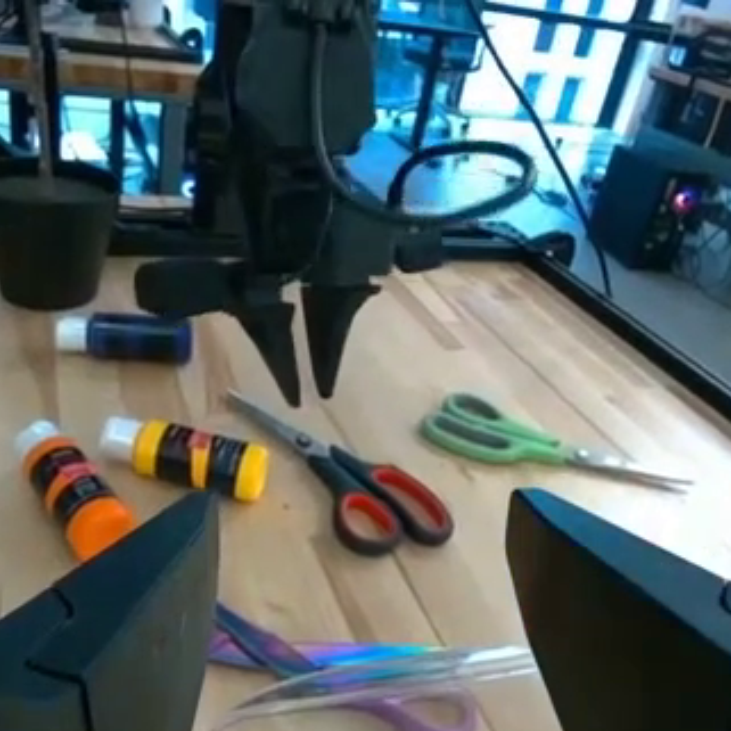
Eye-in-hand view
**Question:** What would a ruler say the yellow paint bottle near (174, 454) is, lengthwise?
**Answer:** 4.1 inches

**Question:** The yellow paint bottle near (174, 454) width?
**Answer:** 1.3 inches

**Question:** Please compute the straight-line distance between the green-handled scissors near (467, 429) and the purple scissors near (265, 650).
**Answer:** 9.8 inches

